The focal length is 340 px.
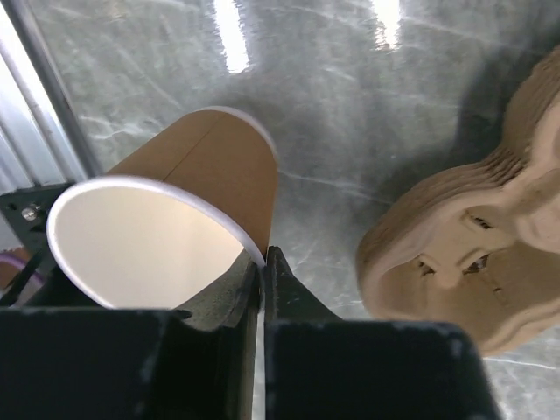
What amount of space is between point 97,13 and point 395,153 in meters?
0.197

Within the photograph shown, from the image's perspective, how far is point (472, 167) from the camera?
0.178 metres

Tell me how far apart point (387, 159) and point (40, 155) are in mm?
244

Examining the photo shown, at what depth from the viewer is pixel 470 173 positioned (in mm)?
173

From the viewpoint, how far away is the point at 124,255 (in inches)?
6.19

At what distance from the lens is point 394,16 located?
0.181 m

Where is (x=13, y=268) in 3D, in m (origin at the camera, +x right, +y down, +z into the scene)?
(-0.232, 0.049, 0.295)

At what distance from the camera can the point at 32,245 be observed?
0.282m

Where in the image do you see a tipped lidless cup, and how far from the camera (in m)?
(202, 167), 0.129 m

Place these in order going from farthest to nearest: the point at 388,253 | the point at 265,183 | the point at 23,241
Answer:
1. the point at 23,241
2. the point at 388,253
3. the point at 265,183

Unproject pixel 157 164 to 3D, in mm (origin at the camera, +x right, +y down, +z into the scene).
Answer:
(-44, -17, 123)

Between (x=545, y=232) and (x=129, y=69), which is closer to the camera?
(x=545, y=232)

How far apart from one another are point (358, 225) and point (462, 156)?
8.1cm

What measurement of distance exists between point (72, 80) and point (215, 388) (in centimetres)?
23.1

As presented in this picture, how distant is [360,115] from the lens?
209 millimetres

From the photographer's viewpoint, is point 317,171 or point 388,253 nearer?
point 388,253

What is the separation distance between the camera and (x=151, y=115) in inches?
8.85

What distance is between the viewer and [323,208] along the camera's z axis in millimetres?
244
